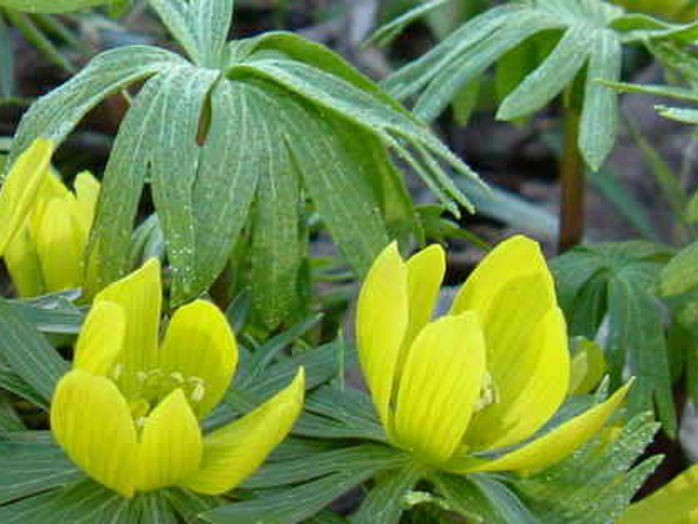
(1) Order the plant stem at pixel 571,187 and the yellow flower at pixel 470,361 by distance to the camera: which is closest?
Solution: The yellow flower.
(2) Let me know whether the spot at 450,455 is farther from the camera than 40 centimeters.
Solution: No.
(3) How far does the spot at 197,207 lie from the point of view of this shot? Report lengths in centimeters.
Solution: 21.8 centimeters.
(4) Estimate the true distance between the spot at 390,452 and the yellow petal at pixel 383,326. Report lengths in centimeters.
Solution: 1.6 centimeters.
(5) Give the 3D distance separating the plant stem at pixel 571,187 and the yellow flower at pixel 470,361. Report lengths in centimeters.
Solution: 9.0 centimeters.
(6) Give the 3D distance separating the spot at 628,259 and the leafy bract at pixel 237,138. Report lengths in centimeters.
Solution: 7.0 centimeters.
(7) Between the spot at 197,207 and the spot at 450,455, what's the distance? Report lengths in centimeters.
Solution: 3.9 centimeters.
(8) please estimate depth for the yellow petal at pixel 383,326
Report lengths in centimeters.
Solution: 20.4 centimeters.
